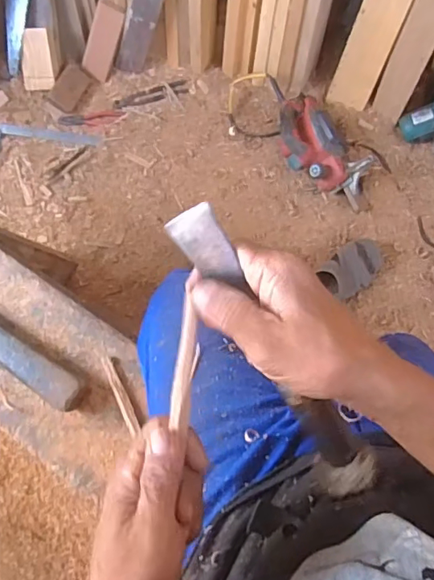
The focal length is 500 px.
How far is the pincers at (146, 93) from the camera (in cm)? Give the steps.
Edges: (113, 105), (188, 84)
Actual size parallel to the image plane ≈ 22.7 cm
Apparent size = √((188 − 113)² + (105 − 84)²) = 78 px
Distance from the camera = focal length × actual size ÷ apparent size = 500 × 22.7 ÷ 78 = 145.5 cm
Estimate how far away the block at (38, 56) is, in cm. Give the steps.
Edges: (31, 27), (40, 91)
Actual size parallel to the image plane ≈ 18.4 cm
Apparent size = √((40 − 31)² + (91 − 27)²) = 65 px
Distance from the camera = focal length × actual size ÷ apparent size = 500 × 18.4 ÷ 65 = 141.5 cm
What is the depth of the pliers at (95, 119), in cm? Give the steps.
Edges: (58, 123), (125, 115)
Actual size parallel to the image plane ≈ 19.6 cm
Apparent size = √((125 − 58)² + (123 − 115)²) = 67 px
Distance from the camera = focal length × actual size ÷ apparent size = 500 × 19.6 ÷ 67 = 146.3 cm
